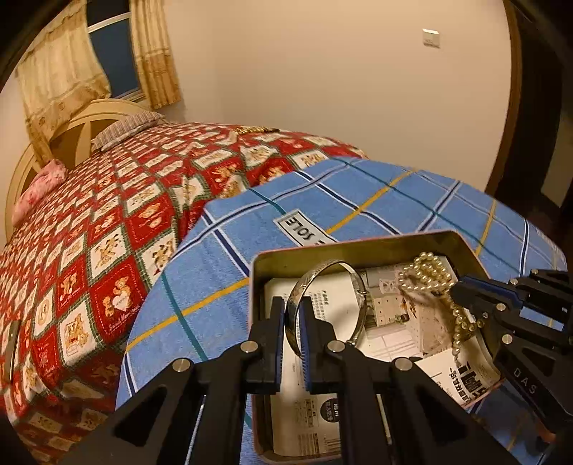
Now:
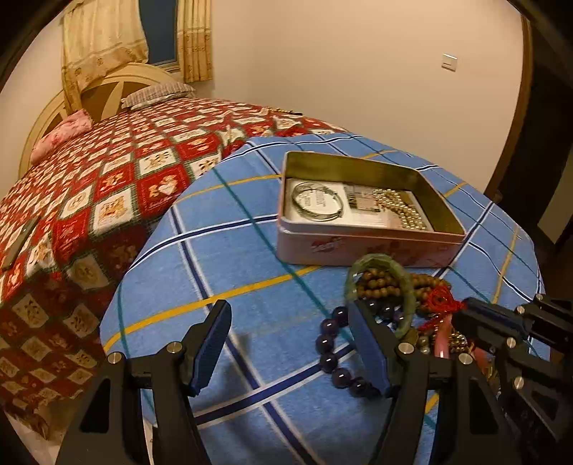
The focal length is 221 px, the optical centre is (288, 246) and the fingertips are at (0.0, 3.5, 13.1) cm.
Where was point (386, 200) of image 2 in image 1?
[416, 290]
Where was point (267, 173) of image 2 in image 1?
[234, 279]
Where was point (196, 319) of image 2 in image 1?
out of view
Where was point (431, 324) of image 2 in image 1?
out of view
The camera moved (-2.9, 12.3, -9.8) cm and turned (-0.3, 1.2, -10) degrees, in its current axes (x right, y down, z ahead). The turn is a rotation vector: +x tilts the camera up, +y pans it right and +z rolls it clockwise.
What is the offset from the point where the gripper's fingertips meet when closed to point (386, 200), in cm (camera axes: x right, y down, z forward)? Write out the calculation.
Same point in image 1: (416, 290)
Lens distortion: too large to triangulate
Depth ≈ 27.7 cm
Right of the camera ≈ 13.5 cm
Down from the camera ≈ -6.3 cm
Offset = (right, down, depth) - fingertips = (13.5, -6.3, 27.7) - (0.0, 3.5, 13.1) = (13.5, -9.8, 14.6) cm
Between the fingers? no
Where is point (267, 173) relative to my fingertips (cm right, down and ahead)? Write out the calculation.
Same point in image 1: (234, 279)
Lens distortion: small
Without the rotation = (234, 279) rotated by (0.3, -1.2, 10) degrees = (224, 268)
Shift in y = 268 - 173 = 95 px
Pixels from centre = 268 - 246 = 22 px
Depth = (focal length × move down - pixels from centre × move ahead) / shift = (221 × 12.3 - 22 × (-9.8)) / 95 = (2718.3 - (-215.6)) / 95 = 2933.9 / 95 = 30.9 cm
Right of the camera ≈ -3.0 cm
Down from the camera ≈ -10.7 cm
Offset = (right, down, depth) - fingertips = (-3.0, -10.7, 30.9) - (0.0, 3.5, 13.1) = (-3.0, -14.2, 17.8) cm
Between the fingers? no
